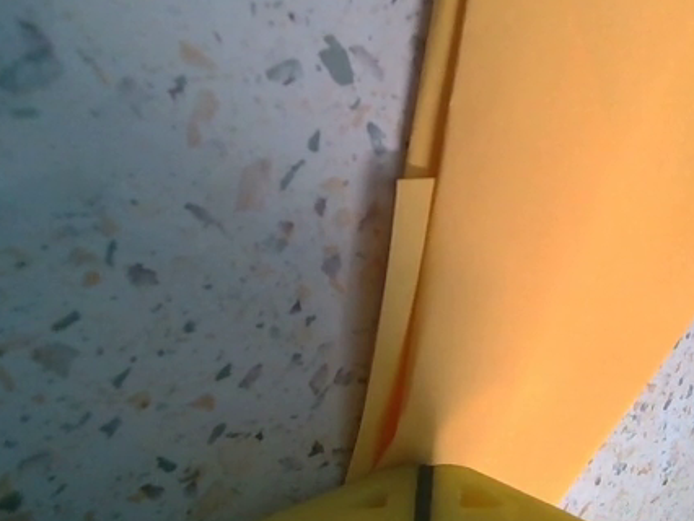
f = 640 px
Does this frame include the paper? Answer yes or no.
yes
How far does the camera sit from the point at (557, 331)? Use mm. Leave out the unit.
95
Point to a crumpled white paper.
not found
